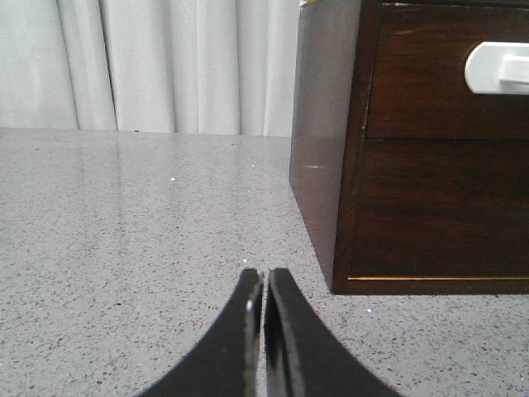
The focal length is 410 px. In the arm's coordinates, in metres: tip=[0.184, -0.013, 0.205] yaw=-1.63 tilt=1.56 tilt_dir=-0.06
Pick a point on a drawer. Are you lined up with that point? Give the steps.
Drawer: at (430, 92)
Going straight down, the gripper lands: below the picture
Gap right in the picture ≈ 0.102 m
Gap up in the picture ≈ 0.156 m
Picture right, in the arm's axes = (cos(yaw), sin(yaw)) = (cos(-1.63), sin(-1.63)) = (-0.059, -0.998)
Picture up, in the arm's axes = (-sin(yaw), cos(yaw)) = (0.998, -0.059)
Move = gap right × picture right + gap up × picture up = 0.102 × (-0.059, -0.998) + 0.156 × (0.998, -0.059) = (0.150, -0.111) m
New position = tip + move = (0.184, -0.013) + (0.150, -0.111) = (0.334, -0.124) m
Length of the move = √(0.150² + (-0.111)²) = 0.187 m
Lined up (within 0.02 m)? 0.187 ≥ 0.02, so no
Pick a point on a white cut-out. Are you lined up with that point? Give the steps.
White cut-out: at (499, 68)
Going straight down, the gripper lands: below the picture
Gap right in the picture ≈ 0.140 m
Gap up in the picture ≈ 0.155 m
Picture right, in the arm's axes = (cos(yaw), sin(yaw)) = (cos(-1.63), sin(-1.63)) = (-0.059, -0.998)
Picture up, in the arm's axes = (-sin(yaw), cos(yaw)) = (0.998, -0.059)
Move = gap right × picture right + gap up × picture up = 0.140 × (-0.059, -0.998) + 0.155 × (0.998, -0.059) = (0.146, -0.149) m
New position = tip + move = (0.184, -0.013) + (0.146, -0.149) = (0.330, -0.162) m
Length of the move = √(0.146² + (-0.149)²) = 0.209 m
Lined up (within 0.02 m)? 0.209 ≥ 0.02, so no
